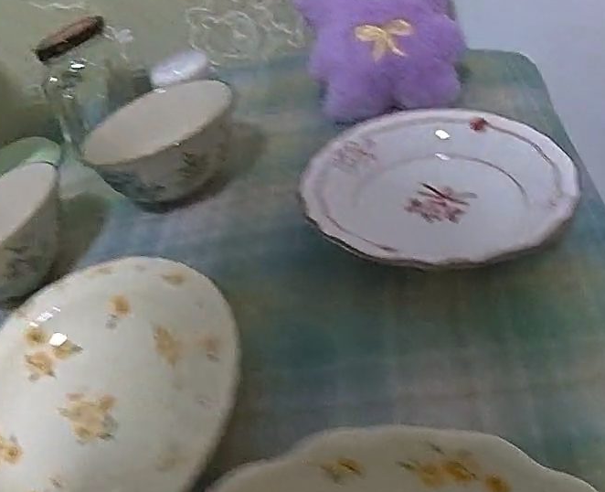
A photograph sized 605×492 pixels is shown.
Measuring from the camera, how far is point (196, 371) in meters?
0.27

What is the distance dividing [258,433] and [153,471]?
0.06 meters

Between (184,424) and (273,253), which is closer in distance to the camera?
(184,424)

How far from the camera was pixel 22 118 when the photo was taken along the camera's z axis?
2.223 ft

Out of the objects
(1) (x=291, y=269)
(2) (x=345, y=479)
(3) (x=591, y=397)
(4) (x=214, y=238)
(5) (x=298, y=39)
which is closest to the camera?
(2) (x=345, y=479)

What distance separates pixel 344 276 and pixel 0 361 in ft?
0.75

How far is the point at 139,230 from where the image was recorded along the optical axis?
44.1 cm

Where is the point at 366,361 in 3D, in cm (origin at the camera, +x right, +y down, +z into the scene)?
(3.3, 6.0, 28.9)

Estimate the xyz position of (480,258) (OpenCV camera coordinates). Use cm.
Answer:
(9.3, 0.5, 28.7)

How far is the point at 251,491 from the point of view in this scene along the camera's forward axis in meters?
0.21

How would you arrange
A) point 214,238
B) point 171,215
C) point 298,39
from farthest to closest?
1. point 298,39
2. point 171,215
3. point 214,238

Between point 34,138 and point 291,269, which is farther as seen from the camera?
point 34,138

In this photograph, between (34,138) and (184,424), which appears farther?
(34,138)

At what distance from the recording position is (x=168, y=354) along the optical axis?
0.31m

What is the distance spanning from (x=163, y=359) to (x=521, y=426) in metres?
0.20

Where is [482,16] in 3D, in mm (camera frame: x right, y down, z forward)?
(178, -261, 564)

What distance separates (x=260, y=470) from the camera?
0.21m

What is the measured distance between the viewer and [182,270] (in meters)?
0.33

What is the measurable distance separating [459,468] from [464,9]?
1.680ft

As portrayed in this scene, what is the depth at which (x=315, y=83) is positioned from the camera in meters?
0.57

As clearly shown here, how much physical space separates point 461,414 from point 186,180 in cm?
26.5

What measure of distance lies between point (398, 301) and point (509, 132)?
0.16m

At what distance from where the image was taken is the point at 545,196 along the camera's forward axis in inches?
13.14
